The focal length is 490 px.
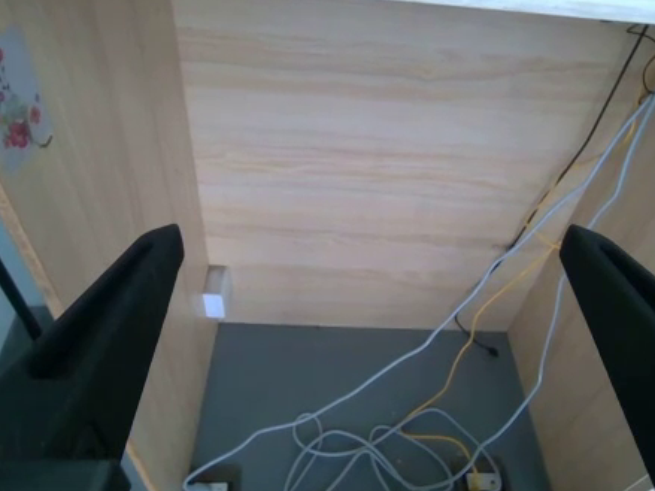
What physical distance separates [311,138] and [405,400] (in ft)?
1.969

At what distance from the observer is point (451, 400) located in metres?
1.088

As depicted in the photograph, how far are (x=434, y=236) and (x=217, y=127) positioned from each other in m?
0.465

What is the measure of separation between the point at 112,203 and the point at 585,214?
0.813 meters

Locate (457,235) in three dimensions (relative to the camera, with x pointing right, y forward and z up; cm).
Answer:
(26.1, 100.3, 1.8)

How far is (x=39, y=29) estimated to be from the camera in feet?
1.226

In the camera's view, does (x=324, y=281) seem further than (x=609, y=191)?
Yes

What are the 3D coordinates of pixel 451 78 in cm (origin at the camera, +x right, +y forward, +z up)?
(19.1, 78.0, 25.5)

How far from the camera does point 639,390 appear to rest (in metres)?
0.098

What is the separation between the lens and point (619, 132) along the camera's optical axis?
2.685 ft

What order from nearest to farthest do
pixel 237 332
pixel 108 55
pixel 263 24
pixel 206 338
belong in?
1. pixel 108 55
2. pixel 263 24
3. pixel 206 338
4. pixel 237 332

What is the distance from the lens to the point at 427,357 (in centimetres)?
115.1

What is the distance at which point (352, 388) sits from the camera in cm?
109.4

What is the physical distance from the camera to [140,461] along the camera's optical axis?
66.6 centimetres

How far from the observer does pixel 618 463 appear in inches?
32.11

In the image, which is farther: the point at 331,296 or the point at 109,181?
the point at 331,296

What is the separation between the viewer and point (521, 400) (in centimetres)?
110.1

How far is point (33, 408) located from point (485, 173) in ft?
2.957

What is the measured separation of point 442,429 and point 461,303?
0.280 metres

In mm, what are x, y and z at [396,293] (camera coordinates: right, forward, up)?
(155, 1120, -110)

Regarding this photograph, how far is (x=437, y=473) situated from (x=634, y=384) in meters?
1.005

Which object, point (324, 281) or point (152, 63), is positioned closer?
point (152, 63)

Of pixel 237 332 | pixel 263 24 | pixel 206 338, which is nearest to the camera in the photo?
pixel 263 24
